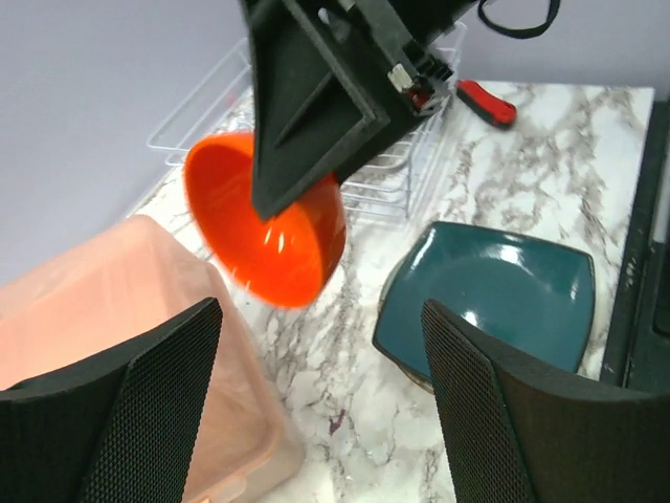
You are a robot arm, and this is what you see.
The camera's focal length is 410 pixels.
**Give me the depth of the bowl seen at [267, 231].**
approximately 261 mm

**distance pixel [74, 454] and the bowl seen at [267, 231]**
approximately 199 mm

**Report the depth value at pixel [648, 56].**
approximately 559 mm

**Between pixel [536, 313] and pixel [335, 69], how far is it?**
approximately 327 mm

